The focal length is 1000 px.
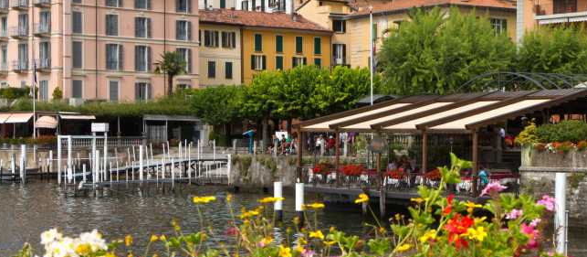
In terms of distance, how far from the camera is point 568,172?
26346mm

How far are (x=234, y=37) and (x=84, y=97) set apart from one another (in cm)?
1288

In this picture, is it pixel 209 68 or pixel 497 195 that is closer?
pixel 497 195

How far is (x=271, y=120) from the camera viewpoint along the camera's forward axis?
6212 cm

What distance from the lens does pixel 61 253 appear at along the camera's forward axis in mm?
5494

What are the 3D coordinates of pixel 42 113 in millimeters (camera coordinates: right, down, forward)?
(-14947, -860, 61248)

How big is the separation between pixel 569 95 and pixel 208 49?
47196 millimetres

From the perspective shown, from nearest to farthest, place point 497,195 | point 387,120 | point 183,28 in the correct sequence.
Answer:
point 497,195, point 387,120, point 183,28

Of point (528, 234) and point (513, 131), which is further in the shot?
point (513, 131)

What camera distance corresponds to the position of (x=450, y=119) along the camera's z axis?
2710 cm

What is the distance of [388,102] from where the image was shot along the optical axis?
35671 mm

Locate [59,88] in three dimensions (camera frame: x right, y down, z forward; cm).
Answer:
(-1468, -252, 6458)

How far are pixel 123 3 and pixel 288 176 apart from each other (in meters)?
30.7

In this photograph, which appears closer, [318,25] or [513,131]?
[513,131]

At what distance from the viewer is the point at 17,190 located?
149 ft

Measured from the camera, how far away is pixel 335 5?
7755 cm

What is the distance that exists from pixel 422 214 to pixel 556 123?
73.8ft

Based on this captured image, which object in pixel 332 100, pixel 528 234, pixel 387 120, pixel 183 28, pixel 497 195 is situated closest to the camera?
pixel 528 234

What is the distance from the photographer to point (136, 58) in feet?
225

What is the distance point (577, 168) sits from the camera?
26173mm

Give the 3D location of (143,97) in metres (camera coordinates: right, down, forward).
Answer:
(-10.06, -2.09, 68.62)

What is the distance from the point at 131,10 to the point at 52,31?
5.59 metres

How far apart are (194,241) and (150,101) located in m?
59.8
